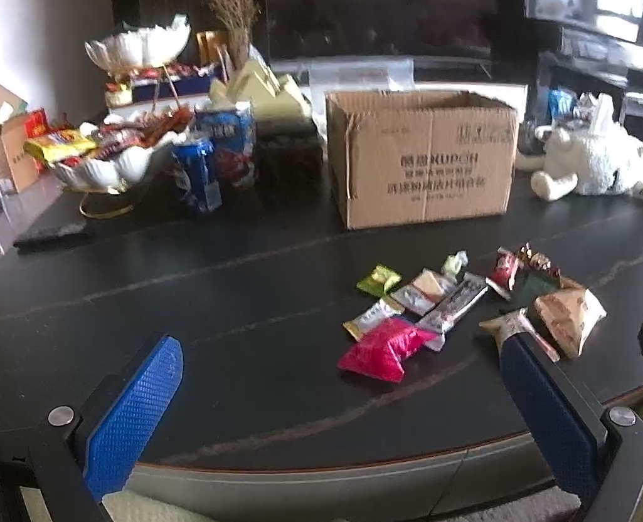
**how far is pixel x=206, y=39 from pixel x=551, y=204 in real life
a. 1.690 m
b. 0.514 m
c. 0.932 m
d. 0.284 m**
a

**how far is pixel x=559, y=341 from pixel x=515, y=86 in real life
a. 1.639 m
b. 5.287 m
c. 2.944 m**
a

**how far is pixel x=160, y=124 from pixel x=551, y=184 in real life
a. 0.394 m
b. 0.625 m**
b

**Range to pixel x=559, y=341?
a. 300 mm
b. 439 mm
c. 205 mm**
a

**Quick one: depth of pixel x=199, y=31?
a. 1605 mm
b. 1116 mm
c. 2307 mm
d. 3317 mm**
a

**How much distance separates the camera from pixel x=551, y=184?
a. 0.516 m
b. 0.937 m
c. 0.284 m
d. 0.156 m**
a

